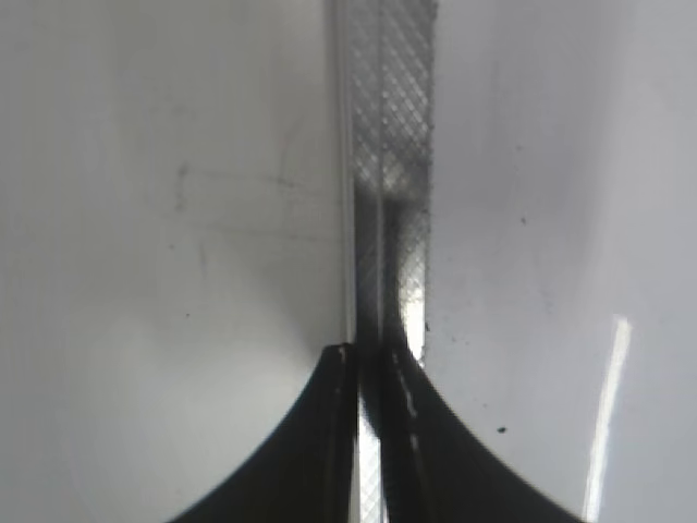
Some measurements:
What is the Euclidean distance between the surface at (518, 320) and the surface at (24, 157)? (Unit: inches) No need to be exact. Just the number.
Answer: 4
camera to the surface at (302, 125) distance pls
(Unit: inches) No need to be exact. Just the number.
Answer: 4
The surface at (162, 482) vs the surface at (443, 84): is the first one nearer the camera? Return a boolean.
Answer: false
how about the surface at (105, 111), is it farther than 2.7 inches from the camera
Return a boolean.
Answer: true
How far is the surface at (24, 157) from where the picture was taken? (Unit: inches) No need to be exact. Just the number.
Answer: 4
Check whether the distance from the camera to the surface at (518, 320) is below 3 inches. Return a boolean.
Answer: false
